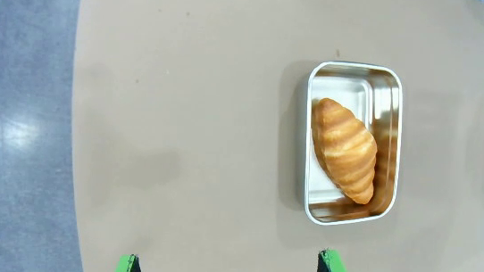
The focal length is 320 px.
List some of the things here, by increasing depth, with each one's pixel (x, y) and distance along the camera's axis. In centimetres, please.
croissant: [346, 151], 36.6 cm
silver metal tray: [373, 94], 40.4 cm

